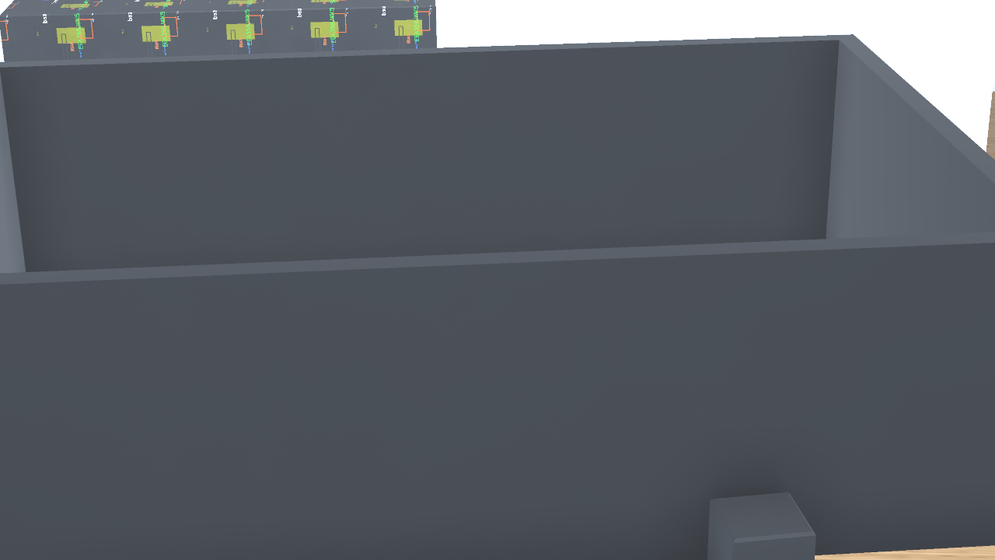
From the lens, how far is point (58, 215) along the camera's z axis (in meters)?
1.17

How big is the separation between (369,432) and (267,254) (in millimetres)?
396

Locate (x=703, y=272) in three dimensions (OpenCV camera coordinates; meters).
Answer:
(0.098, -0.004, 0.805)

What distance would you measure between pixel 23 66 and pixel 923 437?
0.64 m

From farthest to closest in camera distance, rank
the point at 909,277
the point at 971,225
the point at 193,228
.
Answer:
the point at 193,228 > the point at 971,225 > the point at 909,277

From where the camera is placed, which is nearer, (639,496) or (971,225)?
(639,496)

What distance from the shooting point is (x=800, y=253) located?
0.81m

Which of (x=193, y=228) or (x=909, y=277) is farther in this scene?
(x=193, y=228)

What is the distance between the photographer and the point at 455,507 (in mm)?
842

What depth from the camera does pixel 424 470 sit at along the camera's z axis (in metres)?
0.83

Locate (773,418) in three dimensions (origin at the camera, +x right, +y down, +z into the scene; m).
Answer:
(0.137, 0.069, 0.838)

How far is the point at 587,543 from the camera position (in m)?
0.86

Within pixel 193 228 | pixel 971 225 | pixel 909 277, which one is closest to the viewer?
pixel 909 277

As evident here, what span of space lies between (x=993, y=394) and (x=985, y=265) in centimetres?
7.1

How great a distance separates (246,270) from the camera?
790 millimetres

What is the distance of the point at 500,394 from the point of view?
821mm

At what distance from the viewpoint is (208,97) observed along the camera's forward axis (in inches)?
45.17

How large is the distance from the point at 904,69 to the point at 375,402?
2.589 feet

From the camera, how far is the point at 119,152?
115.7 centimetres

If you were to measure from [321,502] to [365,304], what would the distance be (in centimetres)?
10.9

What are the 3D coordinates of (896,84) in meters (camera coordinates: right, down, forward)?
(0.252, -0.124, 1.066)

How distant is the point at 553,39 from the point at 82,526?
2.465ft
